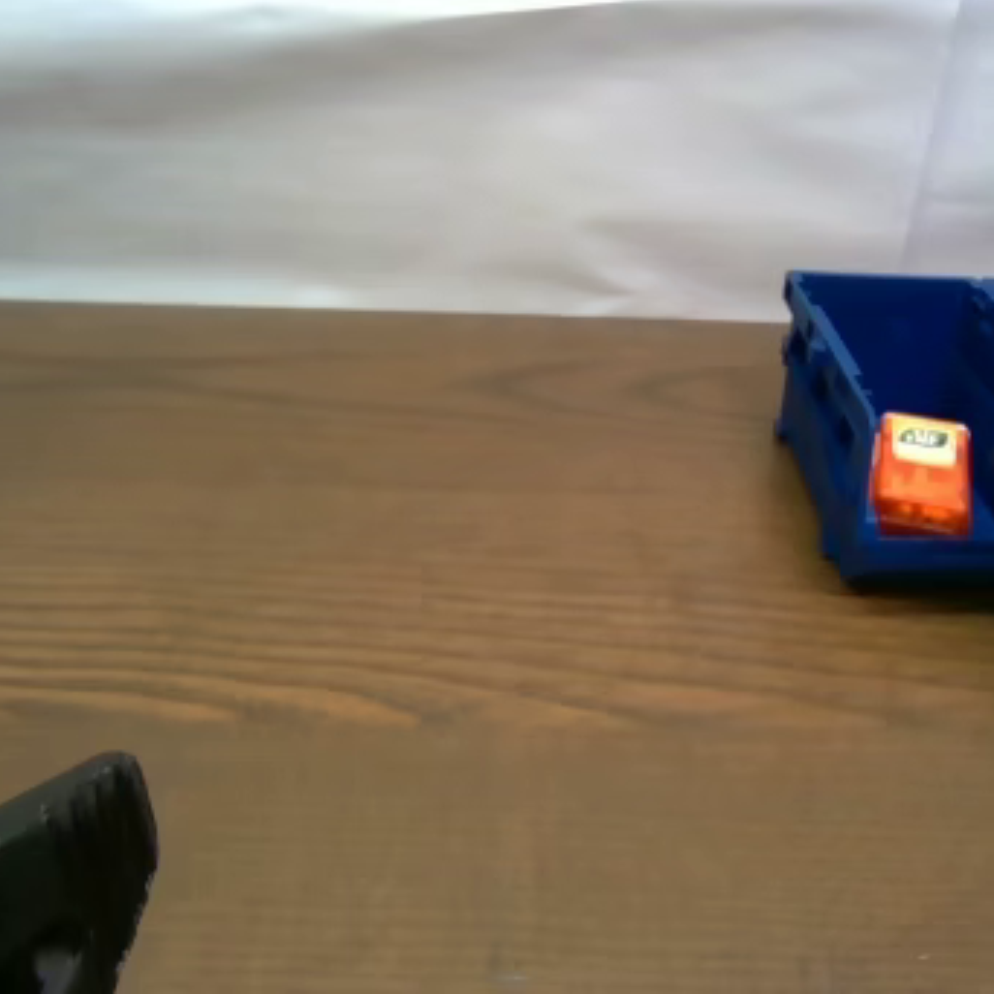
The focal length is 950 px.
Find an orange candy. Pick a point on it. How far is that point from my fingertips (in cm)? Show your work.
Where the fingertips would meet: pixel (589, 822), depth ≈ 9.6 cm
Orange candy: pixel (919, 454), depth ≈ 39.3 cm
Forward = object depth - fingertip depth = 39.3 - 9.6 = 29.7 cm
Right of the fingertips ≈ 13.9 cm
Down from the fingertips ≈ -4.4 cm
Straight-line distance = √(forward² + right² + down²) = √(29.7² + 13.9² + (-4.4)²) = 33.1 cm
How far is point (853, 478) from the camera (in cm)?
37.5
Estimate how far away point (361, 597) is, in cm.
37.7
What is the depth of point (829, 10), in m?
0.517
